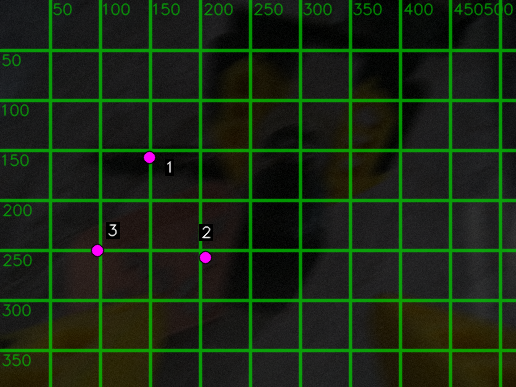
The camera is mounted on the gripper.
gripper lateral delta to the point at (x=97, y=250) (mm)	190 left
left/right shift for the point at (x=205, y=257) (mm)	63 left
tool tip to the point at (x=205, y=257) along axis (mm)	199
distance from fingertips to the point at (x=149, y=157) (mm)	330
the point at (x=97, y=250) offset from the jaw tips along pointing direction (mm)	223
